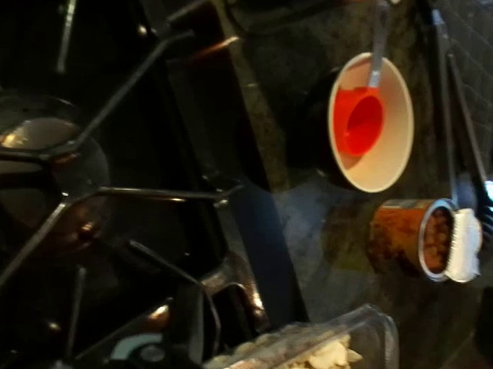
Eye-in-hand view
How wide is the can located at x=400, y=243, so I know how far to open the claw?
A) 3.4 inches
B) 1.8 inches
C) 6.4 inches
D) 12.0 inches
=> A
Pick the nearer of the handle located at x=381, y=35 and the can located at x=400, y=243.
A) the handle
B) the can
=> A
